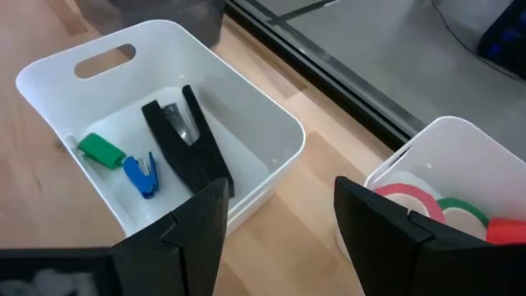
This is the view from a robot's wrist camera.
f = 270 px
The forward offset of the black stapler at [185, 144] from the gripper's fingertips along the approach axis is 12.7cm.
The left/right gap between the gripper fingers and the black stapler at [185, 144] measures 7.8cm left.
